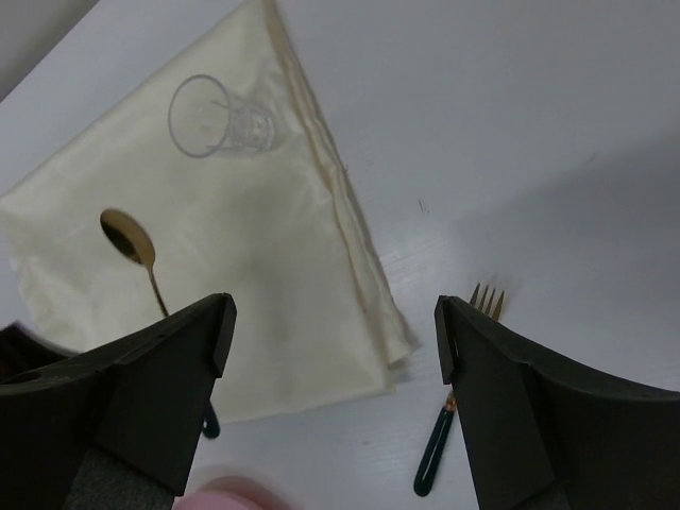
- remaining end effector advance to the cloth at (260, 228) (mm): 186
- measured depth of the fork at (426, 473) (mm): 339
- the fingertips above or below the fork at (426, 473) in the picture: above
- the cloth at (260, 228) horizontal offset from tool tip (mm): 78 to the left
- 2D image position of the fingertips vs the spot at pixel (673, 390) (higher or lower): higher
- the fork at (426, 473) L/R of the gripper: right
